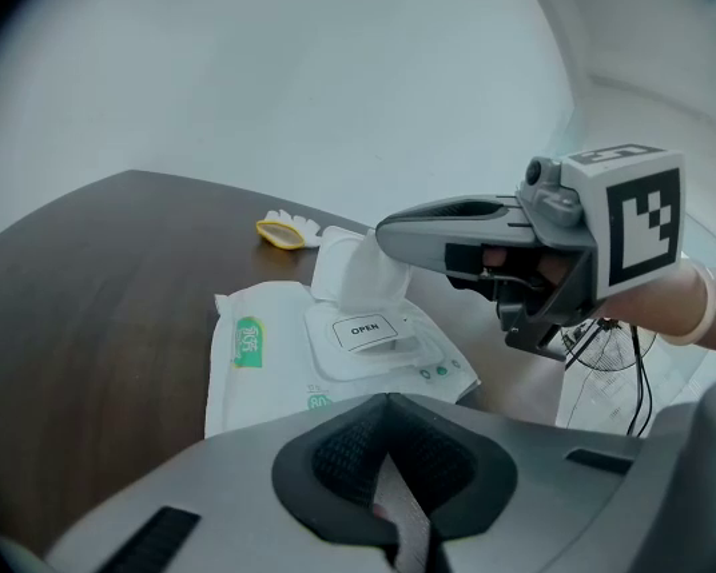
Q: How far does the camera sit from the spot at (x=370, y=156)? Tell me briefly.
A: Looks like 68.5cm.
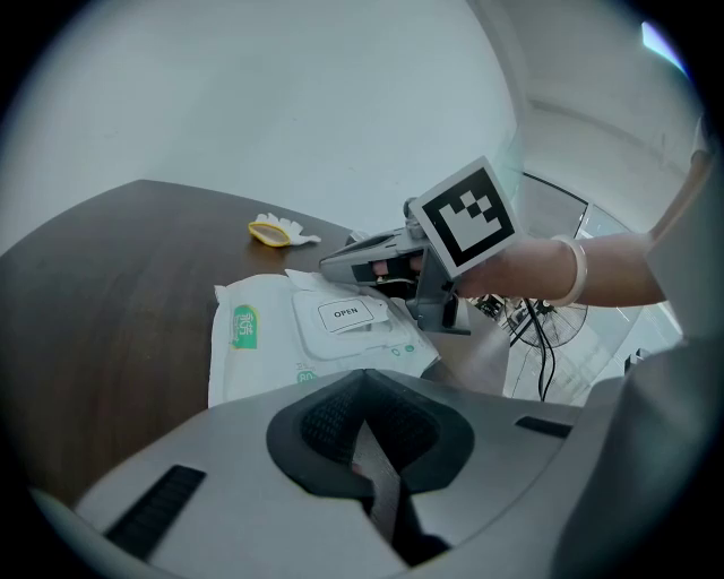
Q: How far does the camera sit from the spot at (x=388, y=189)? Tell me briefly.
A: Looks like 83.4cm.
